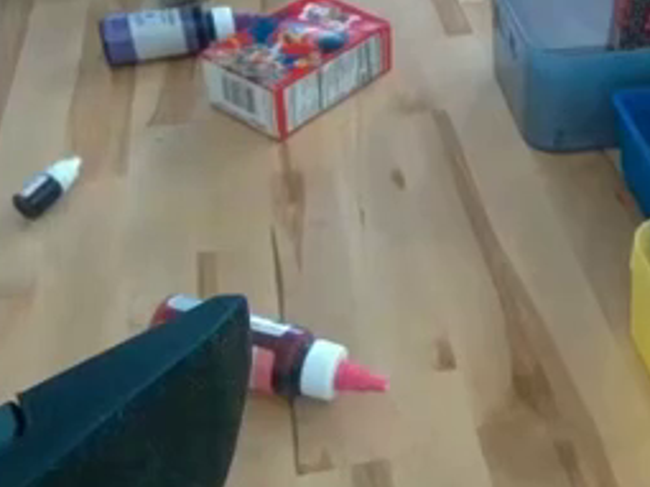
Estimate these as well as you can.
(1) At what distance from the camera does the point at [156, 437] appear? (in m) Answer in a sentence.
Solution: From the look of it, the point at [156, 437] is 0.085m from the camera.
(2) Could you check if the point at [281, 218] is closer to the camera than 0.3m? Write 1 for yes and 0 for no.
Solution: 0
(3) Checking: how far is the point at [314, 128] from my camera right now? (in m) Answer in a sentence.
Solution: The estimated depth of the point at [314, 128] from the camera is 0.579m.
